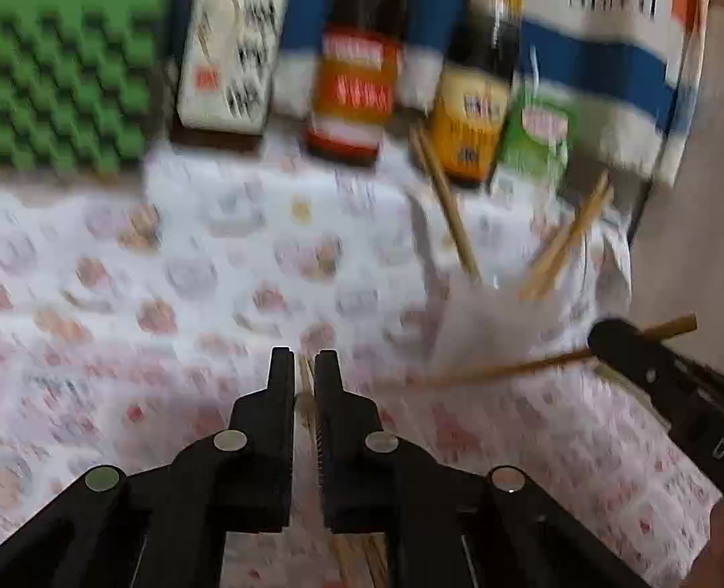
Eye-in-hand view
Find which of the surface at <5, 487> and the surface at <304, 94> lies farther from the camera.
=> the surface at <304, 94>
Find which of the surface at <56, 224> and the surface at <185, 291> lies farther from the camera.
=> the surface at <185, 291>
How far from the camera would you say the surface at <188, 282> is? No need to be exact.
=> 276 mm
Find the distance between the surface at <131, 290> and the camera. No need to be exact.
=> 261 mm
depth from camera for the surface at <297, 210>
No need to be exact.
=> 276 mm
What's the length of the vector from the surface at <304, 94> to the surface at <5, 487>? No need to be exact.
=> 343 mm
